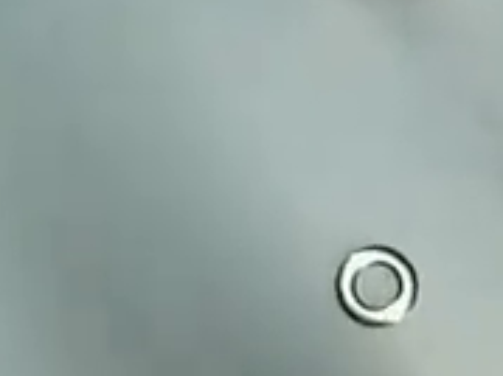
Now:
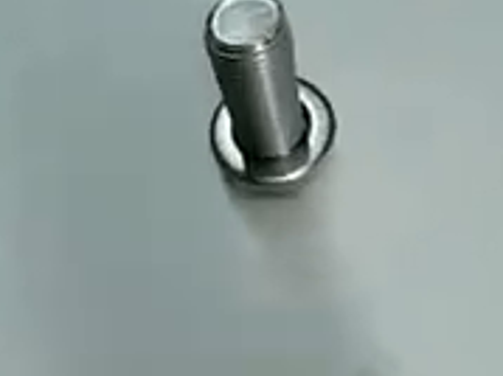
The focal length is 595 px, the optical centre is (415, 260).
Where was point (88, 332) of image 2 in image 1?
[194, 125]
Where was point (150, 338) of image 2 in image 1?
[269, 114]
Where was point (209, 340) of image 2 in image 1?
[337, 105]
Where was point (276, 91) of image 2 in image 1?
out of view
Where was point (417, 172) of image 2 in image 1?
out of view
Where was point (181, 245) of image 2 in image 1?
[288, 26]
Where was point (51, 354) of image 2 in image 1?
[151, 158]
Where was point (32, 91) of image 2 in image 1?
out of view
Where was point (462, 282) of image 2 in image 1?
out of view
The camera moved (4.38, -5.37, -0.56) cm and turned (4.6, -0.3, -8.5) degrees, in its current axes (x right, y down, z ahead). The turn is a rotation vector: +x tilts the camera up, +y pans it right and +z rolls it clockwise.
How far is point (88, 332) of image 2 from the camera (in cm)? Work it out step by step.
In image 1: (194, 125)
Lens distortion: too large to triangulate
Depth ≈ 15.6 cm
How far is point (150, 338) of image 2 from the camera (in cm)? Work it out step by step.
In image 1: (269, 114)
Lens distortion: too large to triangulate
Depth ≈ 15.8 cm
